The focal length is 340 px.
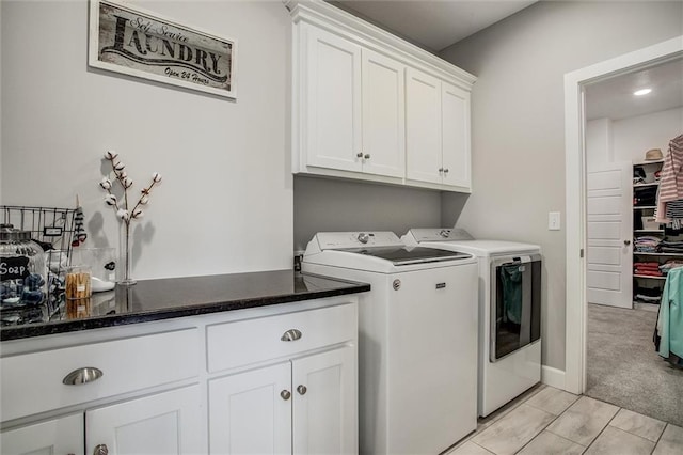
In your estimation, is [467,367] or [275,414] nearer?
[275,414]

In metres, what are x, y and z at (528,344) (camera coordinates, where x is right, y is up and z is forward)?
(1.23, -0.77, 2.22)

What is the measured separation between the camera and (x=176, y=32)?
5.12 ft

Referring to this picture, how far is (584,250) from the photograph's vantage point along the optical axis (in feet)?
7.30

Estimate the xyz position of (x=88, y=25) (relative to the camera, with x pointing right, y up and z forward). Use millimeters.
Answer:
(-1031, 822, 1369)

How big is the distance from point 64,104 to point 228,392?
4.20 ft

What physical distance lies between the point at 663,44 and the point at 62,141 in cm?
304

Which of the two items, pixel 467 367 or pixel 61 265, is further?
pixel 467 367

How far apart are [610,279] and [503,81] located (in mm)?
3796

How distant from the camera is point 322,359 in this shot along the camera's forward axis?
1315 mm

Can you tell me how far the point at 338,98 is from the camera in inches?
76.7

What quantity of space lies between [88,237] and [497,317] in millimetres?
2106

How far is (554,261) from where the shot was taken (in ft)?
7.63

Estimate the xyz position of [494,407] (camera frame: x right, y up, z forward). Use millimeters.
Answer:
(908, -1067, 1997)

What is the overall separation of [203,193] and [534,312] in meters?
2.21

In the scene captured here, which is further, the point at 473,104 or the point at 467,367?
the point at 473,104

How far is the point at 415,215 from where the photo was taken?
2.86 metres

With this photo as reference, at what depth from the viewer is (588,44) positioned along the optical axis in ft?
7.16

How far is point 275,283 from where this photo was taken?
144 cm

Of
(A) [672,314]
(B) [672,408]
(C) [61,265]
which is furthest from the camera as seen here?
(A) [672,314]

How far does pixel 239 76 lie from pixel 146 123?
0.53 meters

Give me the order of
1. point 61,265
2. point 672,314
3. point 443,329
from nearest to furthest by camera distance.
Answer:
point 61,265 < point 443,329 < point 672,314

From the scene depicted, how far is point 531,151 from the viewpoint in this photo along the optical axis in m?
2.45
